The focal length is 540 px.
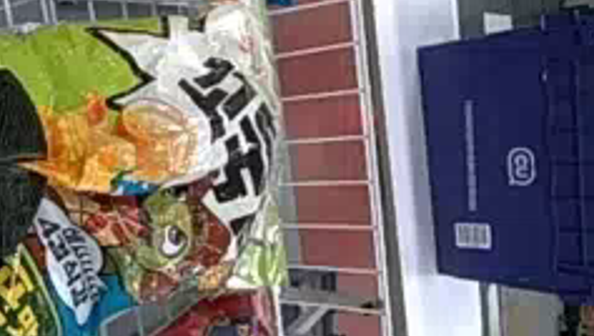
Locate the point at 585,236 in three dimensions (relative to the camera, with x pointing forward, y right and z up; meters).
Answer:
(1.050, 0.516, -0.125)

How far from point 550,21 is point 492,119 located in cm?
19.8

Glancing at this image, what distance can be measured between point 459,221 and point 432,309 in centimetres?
20.3

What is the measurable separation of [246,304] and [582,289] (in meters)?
0.939

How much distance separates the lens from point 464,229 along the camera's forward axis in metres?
1.175

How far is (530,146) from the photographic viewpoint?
3.518 ft

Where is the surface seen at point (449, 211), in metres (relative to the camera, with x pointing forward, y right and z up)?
(1.184, 0.314, -0.092)

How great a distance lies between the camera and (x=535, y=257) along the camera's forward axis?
1.108 meters

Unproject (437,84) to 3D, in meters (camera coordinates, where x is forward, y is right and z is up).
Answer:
(1.138, 0.279, 0.170)

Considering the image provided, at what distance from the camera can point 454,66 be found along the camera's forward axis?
111.2 centimetres

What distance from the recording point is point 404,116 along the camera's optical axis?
1.084 m

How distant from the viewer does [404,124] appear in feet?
3.555

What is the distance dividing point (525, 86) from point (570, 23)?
12.6 cm

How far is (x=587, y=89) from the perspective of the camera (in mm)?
1001

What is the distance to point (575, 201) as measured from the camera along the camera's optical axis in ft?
3.446

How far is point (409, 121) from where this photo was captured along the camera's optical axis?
3.613 ft

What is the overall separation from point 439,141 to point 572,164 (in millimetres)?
241
